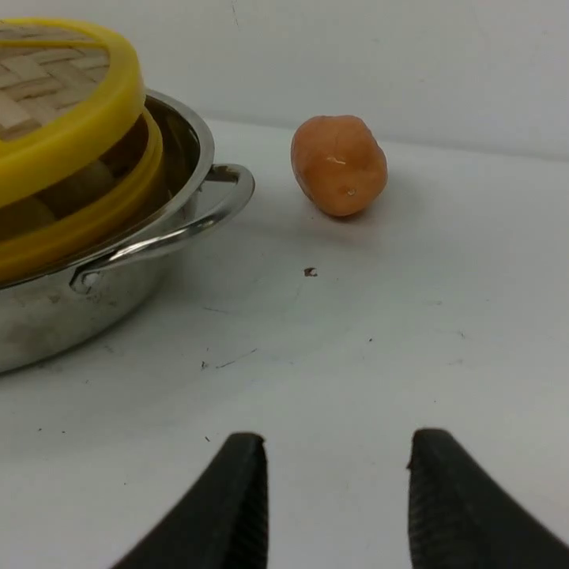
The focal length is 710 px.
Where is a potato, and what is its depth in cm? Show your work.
Position in the image: (337, 156)
Opposite edges: (310, 118), (365, 208)
Span in pixels = sqrt((365 - 310)^2 + (208 - 118)^2) = 105 px
Real span ≈ 6.3 cm
Depth = focal length * real span / span in pixels = 710 * 6.3 / 105 = 42.6 cm
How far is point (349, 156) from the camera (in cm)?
40.8
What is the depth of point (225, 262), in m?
0.410
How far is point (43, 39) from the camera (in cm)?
36.5
